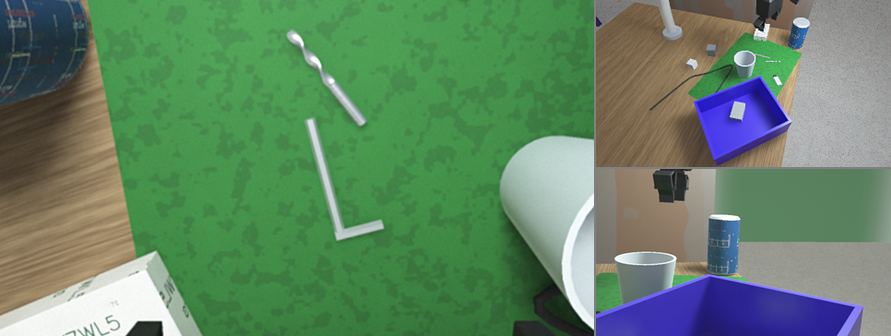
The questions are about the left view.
**Guess how far the hex key at pixel x=330, y=191 is from the lens.**
10.5 inches.

**I'd like to know the distance between the box at pixel x=94, y=322 and pixel x=453, y=123.**
8.4 inches.

**20 inches — is pixel x=494, y=160 closer than that to the camera? Return a boolean.**
True

**Find the distance between the box at pixel x=94, y=322 and the camera.**
10.3 inches.

**Compute the depth of pixel x=4, y=258 in camera coordinates.**
10.9 inches.

**From the camera, how far is pixel x=573, y=301?**
7.7 inches.

**Is pixel x=486, y=303 or is pixel x=315, y=26 the farther one from the camera?**
Pixel x=486, y=303.

**How far from the camera would you say pixel x=453, y=123 is?**
10.3 inches.

